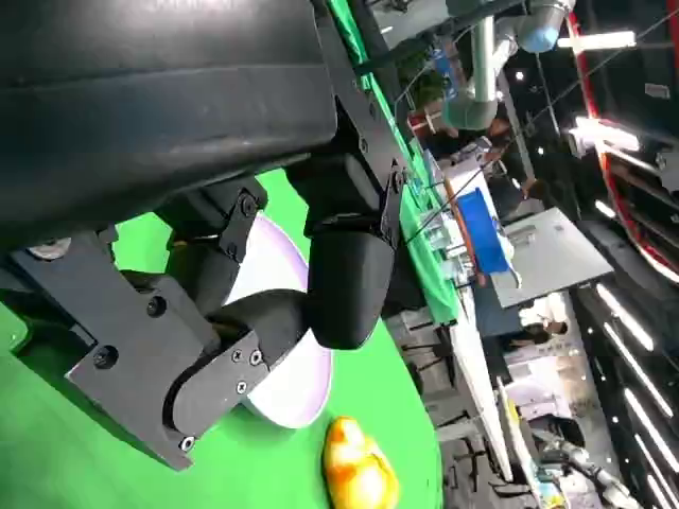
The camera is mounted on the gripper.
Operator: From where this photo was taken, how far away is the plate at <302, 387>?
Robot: It's about 0.398 meters away.
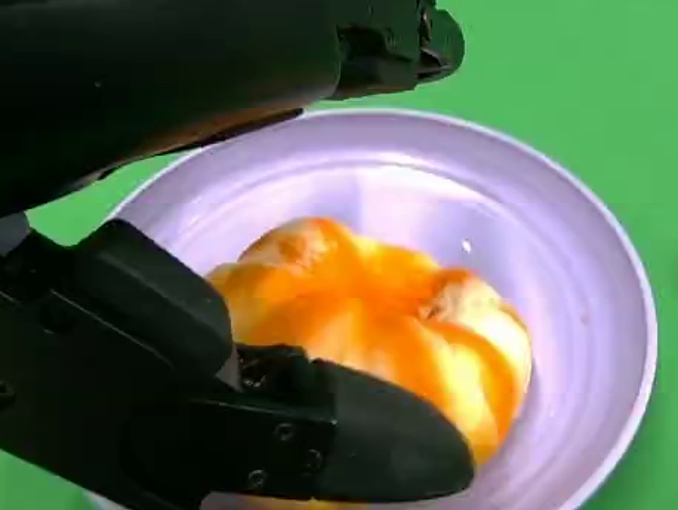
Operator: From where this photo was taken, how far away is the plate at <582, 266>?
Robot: It's about 0.213 meters away.
